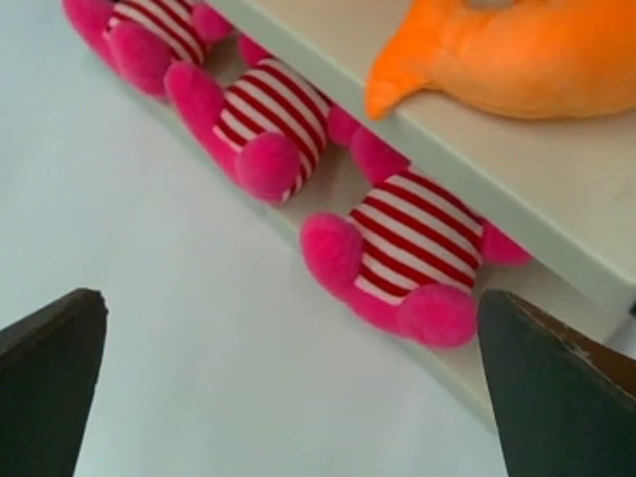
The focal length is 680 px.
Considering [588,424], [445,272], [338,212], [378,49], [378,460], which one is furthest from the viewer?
[338,212]

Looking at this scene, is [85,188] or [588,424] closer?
[588,424]

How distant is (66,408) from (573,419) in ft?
0.285

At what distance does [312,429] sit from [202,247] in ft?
0.507

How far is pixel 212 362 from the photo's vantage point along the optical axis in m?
0.450

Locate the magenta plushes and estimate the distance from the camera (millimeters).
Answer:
(402, 245), 381 millimeters

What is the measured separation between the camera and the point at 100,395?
44.6 centimetres

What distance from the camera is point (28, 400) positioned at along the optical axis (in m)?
0.107

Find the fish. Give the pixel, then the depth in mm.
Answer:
[600,31], 204 mm

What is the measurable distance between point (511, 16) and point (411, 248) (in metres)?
0.180

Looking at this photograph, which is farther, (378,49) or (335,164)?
(335,164)

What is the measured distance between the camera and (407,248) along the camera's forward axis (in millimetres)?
379

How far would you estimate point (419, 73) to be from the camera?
0.237 m

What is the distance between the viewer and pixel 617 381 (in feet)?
0.308

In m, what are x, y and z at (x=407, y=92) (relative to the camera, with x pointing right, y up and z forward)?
(0.032, 0.053, 0.242)

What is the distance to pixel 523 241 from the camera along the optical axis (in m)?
0.232

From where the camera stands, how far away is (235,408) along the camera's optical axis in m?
0.434

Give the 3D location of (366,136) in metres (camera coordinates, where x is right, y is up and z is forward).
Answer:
(0.029, 0.061, 0.400)

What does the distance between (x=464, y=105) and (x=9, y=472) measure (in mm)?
190
